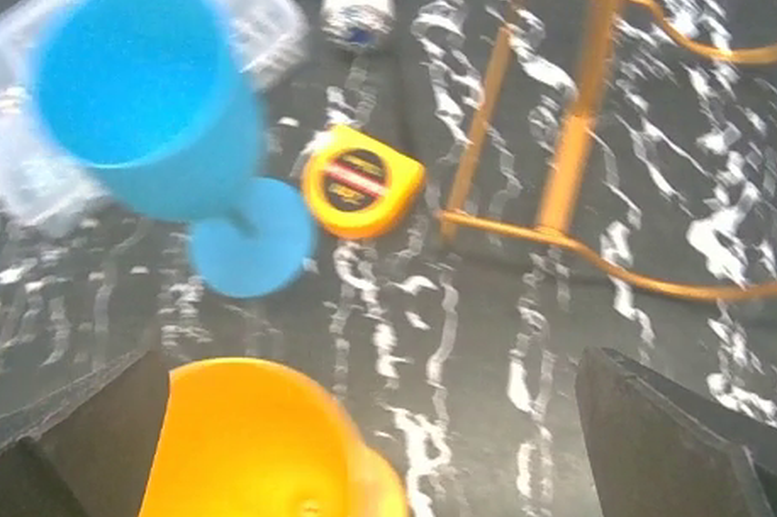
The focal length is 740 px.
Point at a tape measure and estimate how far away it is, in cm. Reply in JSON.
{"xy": [360, 178], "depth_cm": 40.8}
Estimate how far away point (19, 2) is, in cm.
51.5
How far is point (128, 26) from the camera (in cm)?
30.0
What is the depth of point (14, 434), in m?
0.097
